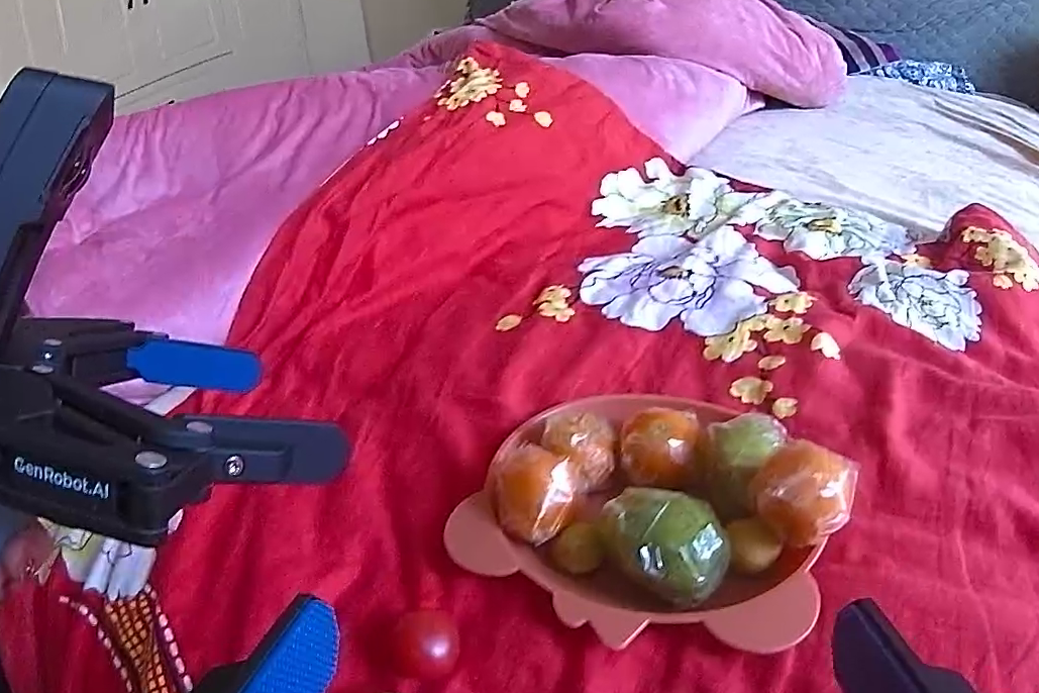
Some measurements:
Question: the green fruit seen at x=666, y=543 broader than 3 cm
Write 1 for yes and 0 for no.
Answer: 1

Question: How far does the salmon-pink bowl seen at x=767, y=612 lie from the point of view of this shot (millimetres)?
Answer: about 219 mm

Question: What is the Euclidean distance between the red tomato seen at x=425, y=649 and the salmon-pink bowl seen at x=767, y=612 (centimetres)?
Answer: about 13.1 cm

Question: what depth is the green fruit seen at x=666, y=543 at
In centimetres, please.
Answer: about 23.0 cm

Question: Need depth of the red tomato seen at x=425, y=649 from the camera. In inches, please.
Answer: about 8.8 in

